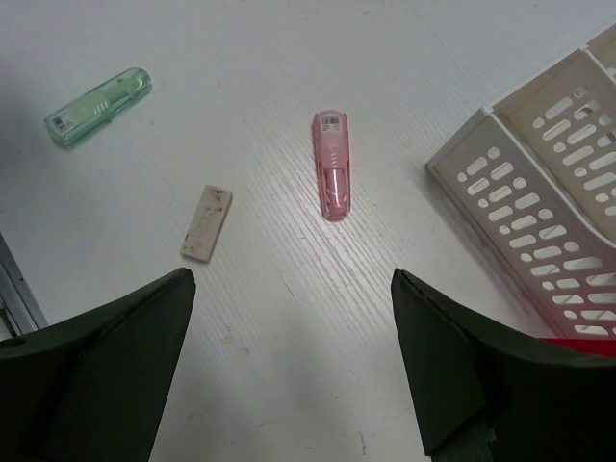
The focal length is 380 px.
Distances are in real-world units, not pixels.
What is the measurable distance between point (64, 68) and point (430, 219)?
31.7 cm

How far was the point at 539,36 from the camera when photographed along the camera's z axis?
335mm

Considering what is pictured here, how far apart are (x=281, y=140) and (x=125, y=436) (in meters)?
0.242

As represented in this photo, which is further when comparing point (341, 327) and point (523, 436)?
point (341, 327)

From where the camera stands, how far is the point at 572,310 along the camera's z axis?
0.253 metres

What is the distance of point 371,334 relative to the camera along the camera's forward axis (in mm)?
273

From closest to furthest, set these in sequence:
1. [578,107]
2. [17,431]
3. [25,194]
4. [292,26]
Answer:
[17,431] < [578,107] < [25,194] < [292,26]

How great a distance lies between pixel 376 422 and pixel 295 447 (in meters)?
0.059

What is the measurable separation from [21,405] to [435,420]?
9.6cm

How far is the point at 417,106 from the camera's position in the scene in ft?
1.028

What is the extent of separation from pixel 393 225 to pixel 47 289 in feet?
0.842

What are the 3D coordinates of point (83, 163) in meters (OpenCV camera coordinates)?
(-0.172, -0.056, 0.286)

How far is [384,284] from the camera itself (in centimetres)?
28.1

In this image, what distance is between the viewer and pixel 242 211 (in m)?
0.286

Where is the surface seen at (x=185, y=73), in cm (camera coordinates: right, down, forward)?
(-10.1, -13.3, 30.6)

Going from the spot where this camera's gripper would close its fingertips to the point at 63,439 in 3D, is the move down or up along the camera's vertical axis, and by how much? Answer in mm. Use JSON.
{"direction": "down", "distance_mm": 23}

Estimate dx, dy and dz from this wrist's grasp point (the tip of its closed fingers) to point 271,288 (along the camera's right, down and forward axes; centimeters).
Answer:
(-2.0, 2.1, 12.6)

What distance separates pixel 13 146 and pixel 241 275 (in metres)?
0.202

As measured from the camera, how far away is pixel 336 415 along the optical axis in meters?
0.260

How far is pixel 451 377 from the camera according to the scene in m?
0.094

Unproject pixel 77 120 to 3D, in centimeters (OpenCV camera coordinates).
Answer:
(-17.3, -8.7, 28.0)

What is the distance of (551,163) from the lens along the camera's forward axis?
29.9 centimetres

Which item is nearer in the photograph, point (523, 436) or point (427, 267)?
point (523, 436)

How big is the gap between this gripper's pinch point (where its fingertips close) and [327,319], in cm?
13.3

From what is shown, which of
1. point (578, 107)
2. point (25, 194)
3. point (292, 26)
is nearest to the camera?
point (578, 107)

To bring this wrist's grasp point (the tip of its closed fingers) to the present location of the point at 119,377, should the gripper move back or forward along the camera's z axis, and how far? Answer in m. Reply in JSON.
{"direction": "back", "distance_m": 0.057}
